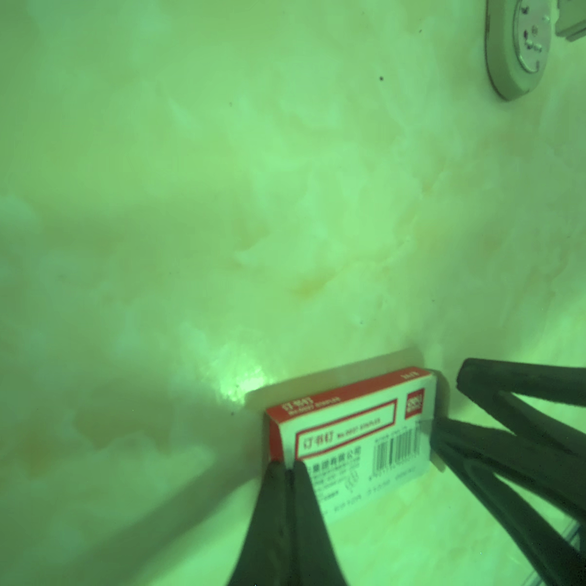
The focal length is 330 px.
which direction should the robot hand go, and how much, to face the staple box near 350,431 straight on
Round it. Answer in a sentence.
I'd say 0.02m to the right and 0.00m up.

